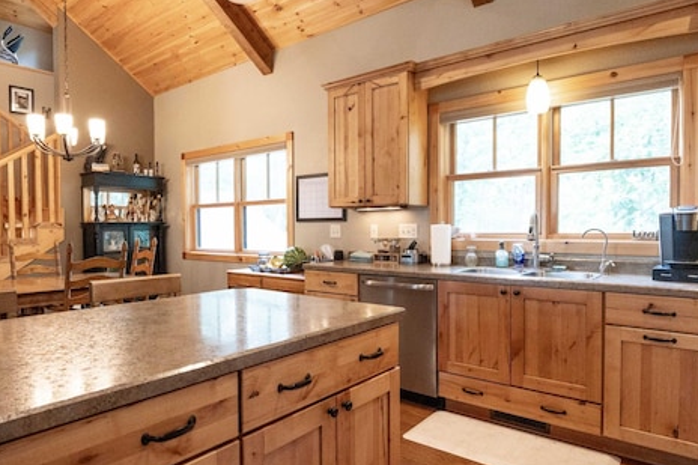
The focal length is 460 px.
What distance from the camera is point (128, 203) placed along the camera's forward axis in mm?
5708

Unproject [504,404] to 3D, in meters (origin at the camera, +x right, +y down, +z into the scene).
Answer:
(0.95, 1.06, 2.93)

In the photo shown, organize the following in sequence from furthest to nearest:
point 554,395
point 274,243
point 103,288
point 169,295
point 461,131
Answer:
1. point 274,243
2. point 461,131
3. point 554,395
4. point 169,295
5. point 103,288

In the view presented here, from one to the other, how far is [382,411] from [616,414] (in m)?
1.60

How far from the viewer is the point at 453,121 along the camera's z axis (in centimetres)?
386

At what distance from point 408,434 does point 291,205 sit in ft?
8.52

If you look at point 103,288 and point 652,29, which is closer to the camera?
point 103,288

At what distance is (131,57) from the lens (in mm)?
5694

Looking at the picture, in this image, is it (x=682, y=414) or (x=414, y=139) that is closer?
(x=682, y=414)

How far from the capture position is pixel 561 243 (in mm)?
3358

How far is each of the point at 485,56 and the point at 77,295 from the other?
3.47 metres

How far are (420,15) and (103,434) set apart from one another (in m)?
3.82

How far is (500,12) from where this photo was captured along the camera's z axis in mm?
3463

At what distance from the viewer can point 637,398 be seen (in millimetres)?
2527

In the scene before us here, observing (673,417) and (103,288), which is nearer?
(103,288)

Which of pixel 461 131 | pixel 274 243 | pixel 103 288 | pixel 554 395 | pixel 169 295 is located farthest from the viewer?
pixel 274 243

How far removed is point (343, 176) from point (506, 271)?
4.95 feet

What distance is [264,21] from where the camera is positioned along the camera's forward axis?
458 centimetres

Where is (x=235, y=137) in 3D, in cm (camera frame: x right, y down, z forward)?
(-134, -111, 525)

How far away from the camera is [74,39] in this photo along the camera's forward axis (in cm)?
542

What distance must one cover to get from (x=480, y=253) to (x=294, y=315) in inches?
94.7

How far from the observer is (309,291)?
381 centimetres

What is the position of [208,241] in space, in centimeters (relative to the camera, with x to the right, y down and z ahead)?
(-185, 12, 583)
